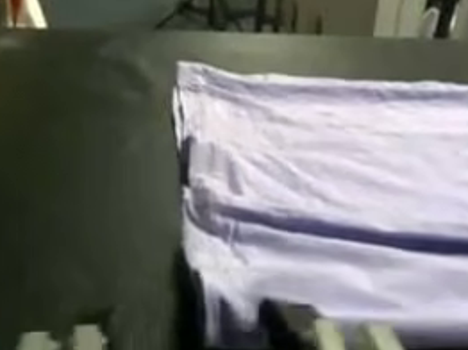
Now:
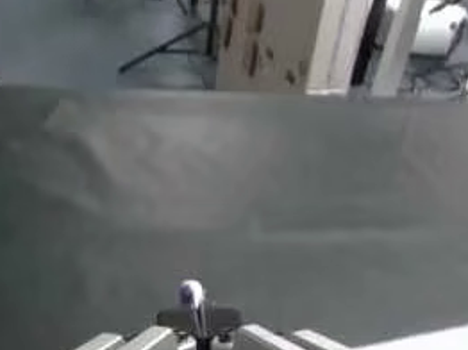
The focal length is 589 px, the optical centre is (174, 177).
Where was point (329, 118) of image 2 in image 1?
[367, 50]
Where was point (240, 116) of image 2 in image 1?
[279, 48]
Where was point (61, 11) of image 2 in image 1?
hidden
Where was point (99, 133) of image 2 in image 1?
[146, 57]
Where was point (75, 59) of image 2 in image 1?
hidden
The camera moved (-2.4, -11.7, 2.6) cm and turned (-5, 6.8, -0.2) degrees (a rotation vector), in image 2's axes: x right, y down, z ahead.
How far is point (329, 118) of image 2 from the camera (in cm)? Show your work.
Match in image 1: (367, 50)
Lens distortion: small
With the camera's turn undone = (367, 50) rotated by (5, -6.8, 0.2) degrees = (296, 0)
Parallax in y = 0 - 118 = -118 px
Pixels from centre = 0 - 177 = -177 px
Depth = (focal length × move down - pixels from centre × move ahead) / parallax = (589 × (-11.7) - (-177) × 2.6) / (-118) = (-6891.3 - (-460.2)) / (-118) = -6431.1 / (-118) = 54.5 cm
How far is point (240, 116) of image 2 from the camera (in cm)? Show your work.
Match in image 1: (279, 48)
Lens distortion: small
With the camera's turn undone = (279, 48) rotated by (5, -6.8, 0.2) degrees = (210, -5)
Parallax in y = -5 - 116 = -121 px
Pixels from centre = -5 - 177 = -182 px
Depth = (focal length × move down - pixels from centre × move ahead) / parallax = (589 × (-11.7) - (-182) × 2.6) / (-121) = (-6891.3 - (-473.2)) / (-121) = -6418.1 / (-121) = 53.0 cm
